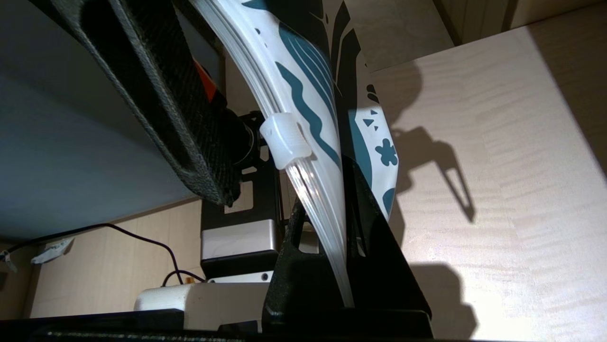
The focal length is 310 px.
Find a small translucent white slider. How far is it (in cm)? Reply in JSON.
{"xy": [284, 139], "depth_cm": 6.6}
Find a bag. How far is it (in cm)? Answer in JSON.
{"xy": [313, 109], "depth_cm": 7.7}
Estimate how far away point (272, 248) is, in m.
0.502
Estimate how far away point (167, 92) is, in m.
0.069
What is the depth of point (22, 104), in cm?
77.2
